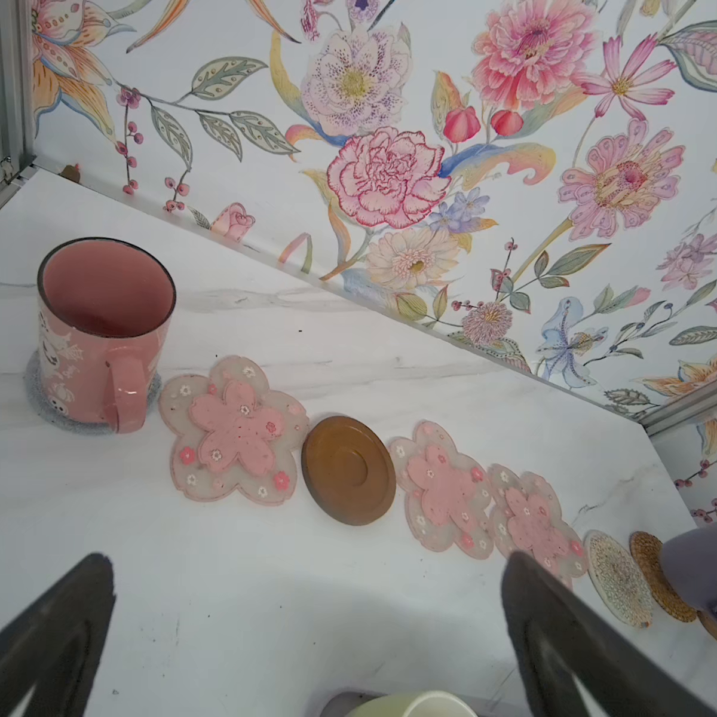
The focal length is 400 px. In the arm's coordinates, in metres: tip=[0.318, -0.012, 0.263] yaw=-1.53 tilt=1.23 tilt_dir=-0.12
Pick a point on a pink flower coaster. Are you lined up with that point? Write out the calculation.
Pink flower coaster: at (239, 424)
Going straight down, the gripper lands at: (143, 681)
Error right in the image ≈ 0.044 m
Error up in the image ≈ 0.192 m
Image right, in the arm's axes = (cos(yaw), sin(yaw)) = (cos(-1.53), sin(-1.53)) = (0.041, -0.999)
Image up, in the arm's axes = (-sin(yaw), cos(yaw)) = (0.999, 0.041)
Move = error right · image right + error up · image up = 0.044 · (0.041, -0.999) + 0.192 · (0.999, 0.041) = (0.194, -0.036) m
Target = tip + move = (0.318, -0.012) + (0.194, -0.036) = (0.512, -0.048) m
Length of the move = √(0.194² + (-0.036)²) = 0.197 m
Lined up (within 0.02 m)? 0.197 ≥ 0.02, so no
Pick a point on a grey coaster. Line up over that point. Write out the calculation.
Grey coaster: at (52, 419)
Going straight down, the gripper lands at: (143, 681)
Error right in the image ≈ -0.113 m
Error up in the image ≈ 0.158 m
Image right, in the arm's axes = (cos(yaw), sin(yaw)) = (cos(-1.53), sin(-1.53)) = (0.041, -0.999)
Image up, in the arm's axes = (-sin(yaw), cos(yaw)) = (0.999, 0.041)
Move = error right · image right + error up · image up = -0.113 · (0.041, -0.999) + 0.158 · (0.999, 0.041) = (0.153, 0.119) m
Target = tip + move = (0.318, -0.012) + (0.153, 0.119) = (0.471, 0.107) m
Length of the move = √(0.153² + 0.119²) = 0.194 m
Lined up before the move (within 0.02 m)? 0.194 ≥ 0.02, so no
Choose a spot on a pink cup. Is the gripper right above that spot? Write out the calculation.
Pink cup: at (108, 294)
Going straight down, the gripper lands at: (143, 681)
Error right in the image ≈ -0.096 m
Error up in the image ≈ 0.222 m
Image right, in the arm's axes = (cos(yaw), sin(yaw)) = (cos(-1.53), sin(-1.53)) = (0.041, -0.999)
Image up, in the arm's axes = (-sin(yaw), cos(yaw)) = (0.999, 0.041)
Move = error right · image right + error up · image up = -0.096 · (0.041, -0.999) + 0.222 · (0.999, 0.041) = (0.218, 0.105) m
Target = tip + move = (0.318, -0.012) + (0.218, 0.105) = (0.536, 0.093) m
Length of the move = √(0.218² + 0.105²) = 0.242 m
Lined up (within 0.02 m)? 0.242 ≥ 0.02, so no
